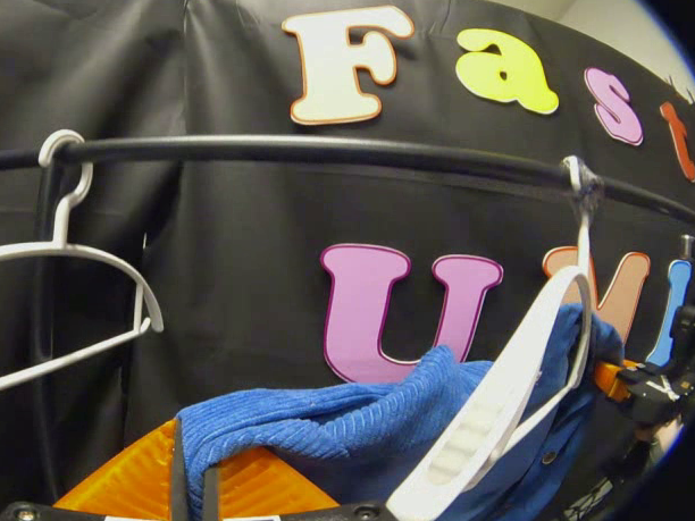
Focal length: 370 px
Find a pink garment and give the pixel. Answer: I can't find the pink garment in this picture.
Find the black rail. Give the pixel, then the depth in cm. Answer: (333,152), 19.2 centimetres
I need the actual distance from point (186,102) to point (201,316), not the on-screen one. Give it in cm. Answer: 49.1 centimetres
